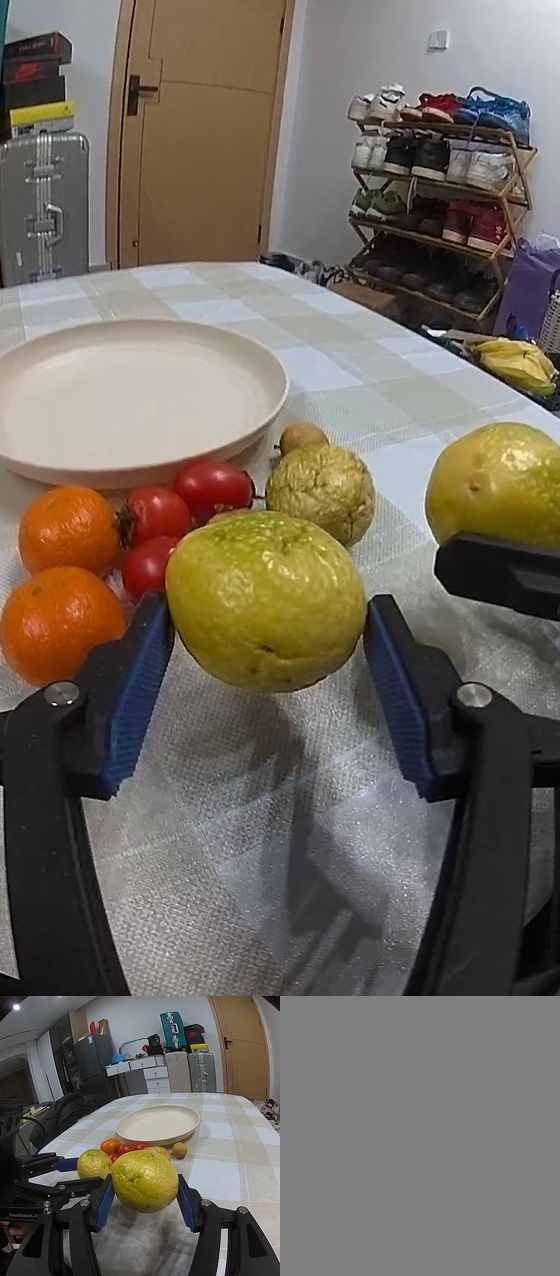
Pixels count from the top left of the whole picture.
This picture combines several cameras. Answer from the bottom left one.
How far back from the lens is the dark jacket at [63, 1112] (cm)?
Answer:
about 77.3 centimeters
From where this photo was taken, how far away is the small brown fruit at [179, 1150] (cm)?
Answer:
about 21.5 centimeters
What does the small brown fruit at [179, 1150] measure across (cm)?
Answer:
about 2.5 centimeters
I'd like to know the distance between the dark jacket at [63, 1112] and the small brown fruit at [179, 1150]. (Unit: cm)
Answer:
about 86.9 centimeters
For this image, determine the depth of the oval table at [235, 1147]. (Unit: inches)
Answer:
about 8.5 inches
